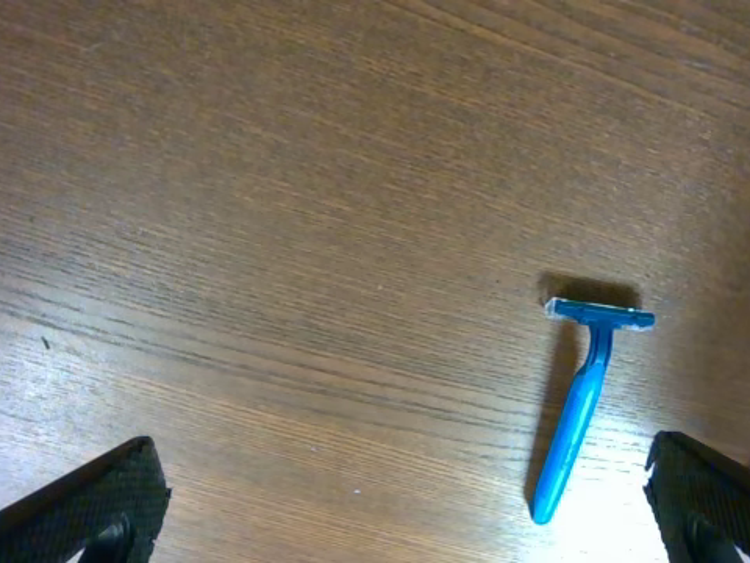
Q1. Estimate the straight-line distance from the gripper tips to the blue razor at x=603, y=318. (Unit: cm) Tell me briefly.
A1. 13.5 cm, roughly.

